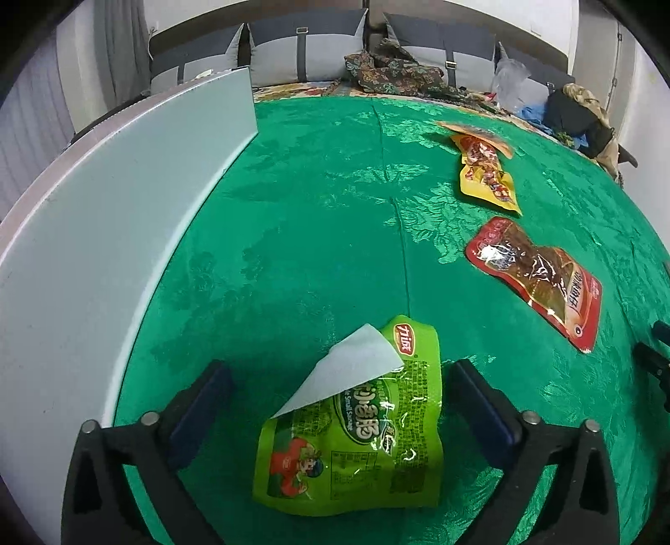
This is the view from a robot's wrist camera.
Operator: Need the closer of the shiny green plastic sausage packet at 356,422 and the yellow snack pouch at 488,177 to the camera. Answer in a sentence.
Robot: It looks like the shiny green plastic sausage packet is nearer.
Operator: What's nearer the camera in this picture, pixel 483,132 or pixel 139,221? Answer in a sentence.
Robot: It's pixel 139,221.
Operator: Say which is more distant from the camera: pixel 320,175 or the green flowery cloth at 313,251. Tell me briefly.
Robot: Probably pixel 320,175.
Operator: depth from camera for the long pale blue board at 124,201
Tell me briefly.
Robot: Depth: 11.1 centimeters.
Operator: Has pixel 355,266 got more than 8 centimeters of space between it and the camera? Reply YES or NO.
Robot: YES.
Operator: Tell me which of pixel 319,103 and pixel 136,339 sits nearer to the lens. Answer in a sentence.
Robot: Pixel 136,339 is nearer.
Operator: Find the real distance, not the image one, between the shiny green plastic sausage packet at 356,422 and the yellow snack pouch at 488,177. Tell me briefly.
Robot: 22.9 centimeters
